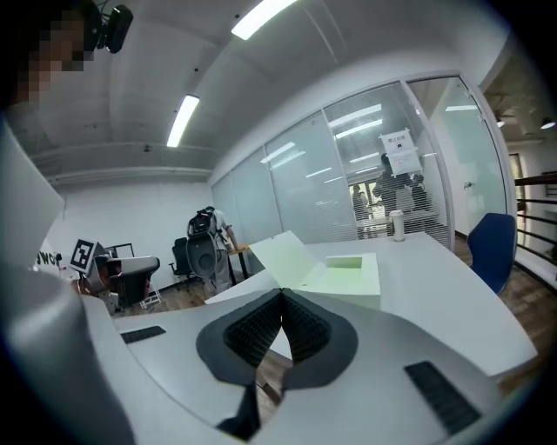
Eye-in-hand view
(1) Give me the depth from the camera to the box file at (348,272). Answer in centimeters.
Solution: 53.7 cm
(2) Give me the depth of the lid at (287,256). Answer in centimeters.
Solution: 57.9 cm
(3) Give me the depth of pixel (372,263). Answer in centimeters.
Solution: 42.9 cm
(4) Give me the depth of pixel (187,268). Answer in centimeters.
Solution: 261.8 cm
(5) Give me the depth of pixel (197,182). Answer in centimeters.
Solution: 320.3 cm
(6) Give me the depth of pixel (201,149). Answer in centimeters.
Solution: 243.8 cm
